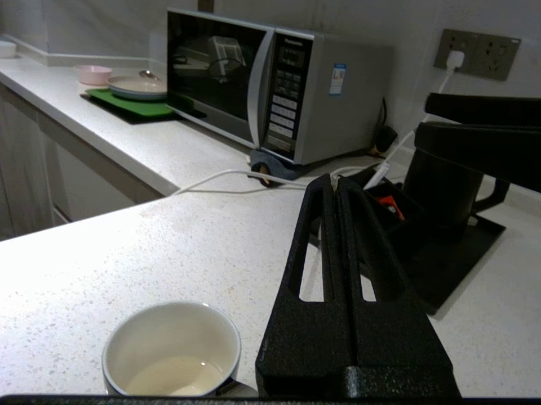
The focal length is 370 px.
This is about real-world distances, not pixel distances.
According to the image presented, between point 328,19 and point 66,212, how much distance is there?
101.6 centimetres

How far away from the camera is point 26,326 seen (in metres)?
0.384

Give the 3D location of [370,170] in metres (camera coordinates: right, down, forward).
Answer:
(0.178, -0.056, 0.635)

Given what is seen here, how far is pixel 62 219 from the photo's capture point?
4.312 feet

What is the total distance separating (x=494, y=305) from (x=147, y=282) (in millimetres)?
465

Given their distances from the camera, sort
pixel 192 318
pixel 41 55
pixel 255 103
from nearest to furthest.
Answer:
1. pixel 192 318
2. pixel 255 103
3. pixel 41 55

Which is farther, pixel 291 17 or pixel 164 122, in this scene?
pixel 291 17

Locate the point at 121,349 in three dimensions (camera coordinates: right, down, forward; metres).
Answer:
(-0.106, 0.106, 0.273)

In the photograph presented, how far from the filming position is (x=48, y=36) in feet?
4.551

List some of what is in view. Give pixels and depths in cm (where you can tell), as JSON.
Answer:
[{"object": "black tray", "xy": [470, 253], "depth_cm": 58.4}, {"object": "red packet", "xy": [391, 205]}, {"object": "microwave", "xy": [267, 95], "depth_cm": 76.9}, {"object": "kettle", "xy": [442, 189], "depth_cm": 59.4}]

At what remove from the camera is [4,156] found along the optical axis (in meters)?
1.514

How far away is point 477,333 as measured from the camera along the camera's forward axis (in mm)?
437

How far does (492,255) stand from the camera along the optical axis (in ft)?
1.973

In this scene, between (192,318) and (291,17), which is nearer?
(192,318)

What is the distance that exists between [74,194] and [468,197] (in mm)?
1092

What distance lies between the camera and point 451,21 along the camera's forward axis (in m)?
0.806

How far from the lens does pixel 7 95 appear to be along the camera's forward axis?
1.355 metres

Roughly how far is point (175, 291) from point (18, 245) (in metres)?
0.215
